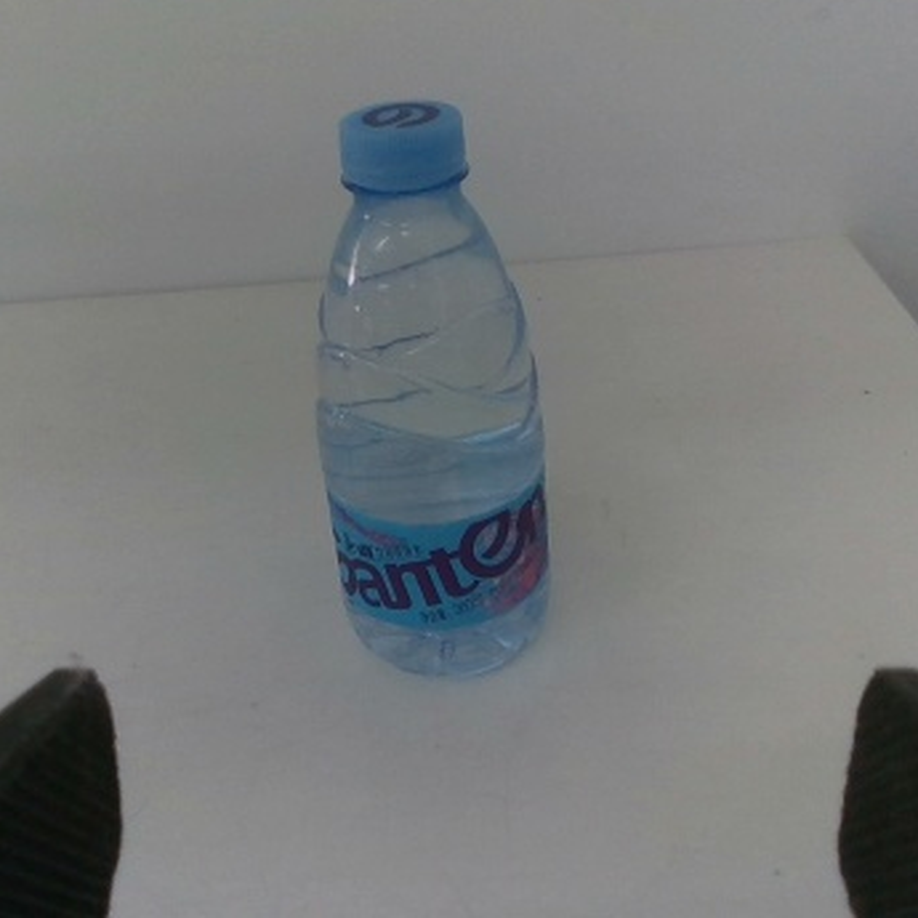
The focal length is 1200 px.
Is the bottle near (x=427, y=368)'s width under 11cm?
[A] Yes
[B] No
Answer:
[A]
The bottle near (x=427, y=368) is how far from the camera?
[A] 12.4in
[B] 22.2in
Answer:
[A]
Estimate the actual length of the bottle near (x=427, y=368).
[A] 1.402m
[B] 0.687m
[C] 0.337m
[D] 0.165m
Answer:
[D]
